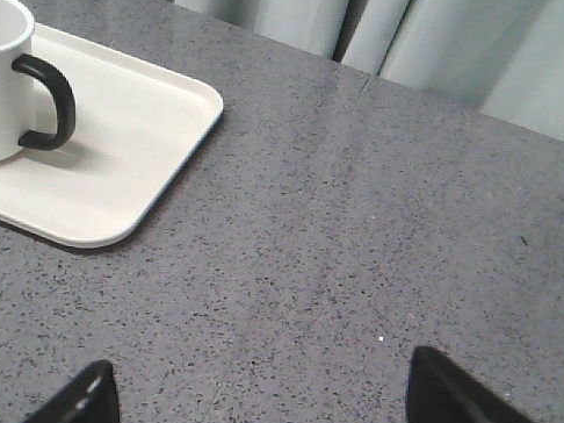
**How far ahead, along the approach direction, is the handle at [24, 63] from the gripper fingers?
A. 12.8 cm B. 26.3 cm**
B

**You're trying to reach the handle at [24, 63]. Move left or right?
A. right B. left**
B

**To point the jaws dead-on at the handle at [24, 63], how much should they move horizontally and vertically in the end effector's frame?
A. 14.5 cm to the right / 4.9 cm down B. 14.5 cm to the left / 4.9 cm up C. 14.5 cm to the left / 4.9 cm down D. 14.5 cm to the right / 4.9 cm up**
B

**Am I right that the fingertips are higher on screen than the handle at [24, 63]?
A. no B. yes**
A

